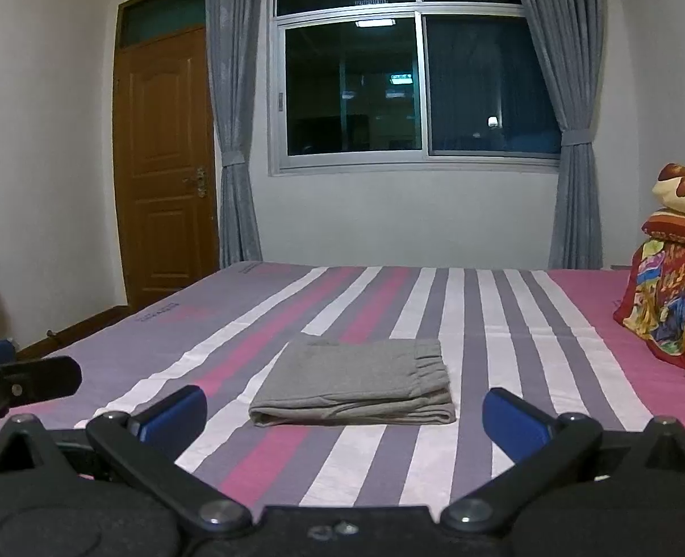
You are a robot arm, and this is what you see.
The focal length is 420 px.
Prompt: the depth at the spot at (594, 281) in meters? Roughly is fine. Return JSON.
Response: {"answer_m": 1.2}

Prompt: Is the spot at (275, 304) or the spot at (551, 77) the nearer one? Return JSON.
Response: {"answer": "spot at (275, 304)"}

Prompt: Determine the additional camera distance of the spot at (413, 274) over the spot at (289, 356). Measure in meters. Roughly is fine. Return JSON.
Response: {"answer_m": 0.7}

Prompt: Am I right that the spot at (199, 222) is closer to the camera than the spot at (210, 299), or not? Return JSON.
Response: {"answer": false}

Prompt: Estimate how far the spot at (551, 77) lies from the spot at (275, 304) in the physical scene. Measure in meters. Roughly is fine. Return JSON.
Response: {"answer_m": 1.8}

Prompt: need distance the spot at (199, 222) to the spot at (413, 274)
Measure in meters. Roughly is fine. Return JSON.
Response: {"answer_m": 1.5}

